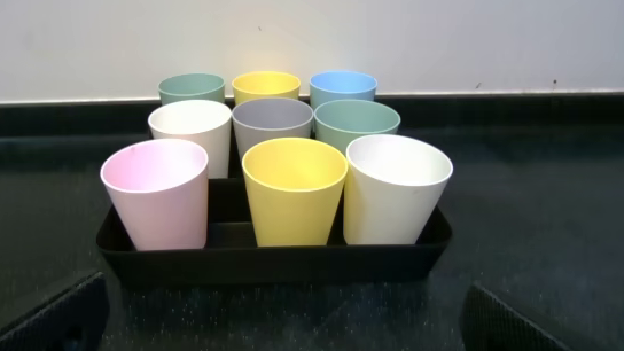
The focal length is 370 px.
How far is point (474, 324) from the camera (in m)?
0.092
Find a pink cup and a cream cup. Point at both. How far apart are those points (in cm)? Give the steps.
Pink cup: at (155, 193), depth ≈ 24.3 cm
Cream cup: at (397, 189), depth ≈ 24.7 cm
Gap across the image ≈ 16.0 cm
Depth gap = 24.7 - 24.3 = 0.4 cm
Straight-line distance = sqrt(gap across the image^2 + depth gap^2) = sqrt(16.0^2 + 0.4^2) = 16.0 cm
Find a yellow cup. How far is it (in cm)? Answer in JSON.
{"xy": [296, 192], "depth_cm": 24.0}
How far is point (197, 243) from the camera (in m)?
0.296
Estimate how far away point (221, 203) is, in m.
0.341
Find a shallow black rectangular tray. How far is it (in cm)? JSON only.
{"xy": [273, 263], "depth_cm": 27.4}
